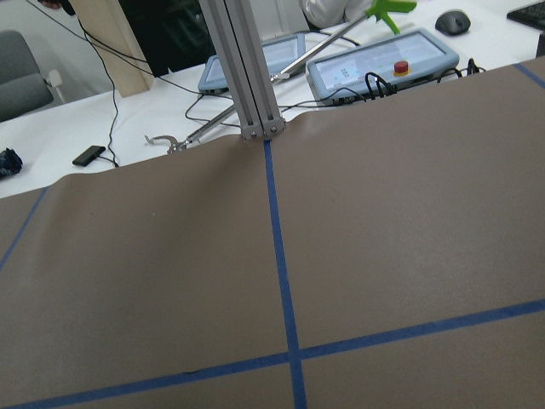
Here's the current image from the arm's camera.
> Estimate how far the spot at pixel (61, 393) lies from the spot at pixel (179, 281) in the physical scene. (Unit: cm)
15.3 cm
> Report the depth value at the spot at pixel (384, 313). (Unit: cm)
35.5 cm
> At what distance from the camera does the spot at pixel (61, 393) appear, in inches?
15.0 in
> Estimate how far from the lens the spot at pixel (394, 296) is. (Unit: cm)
36.5 cm
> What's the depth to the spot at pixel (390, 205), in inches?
17.7 in
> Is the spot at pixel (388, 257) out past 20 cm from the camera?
yes
